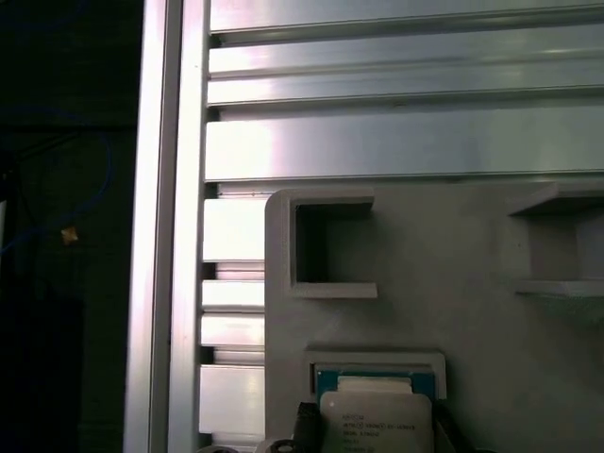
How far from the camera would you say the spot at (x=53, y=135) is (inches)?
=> It's about 43.1in away.
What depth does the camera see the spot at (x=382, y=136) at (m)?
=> Depth: 0.177m.
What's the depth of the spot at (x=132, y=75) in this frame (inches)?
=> Estimated at 43.2in.
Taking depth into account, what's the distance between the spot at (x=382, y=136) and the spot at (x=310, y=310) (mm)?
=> I get 88mm.
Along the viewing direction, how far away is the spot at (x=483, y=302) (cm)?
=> Approximately 15.9cm.
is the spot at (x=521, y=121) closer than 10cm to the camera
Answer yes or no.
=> no
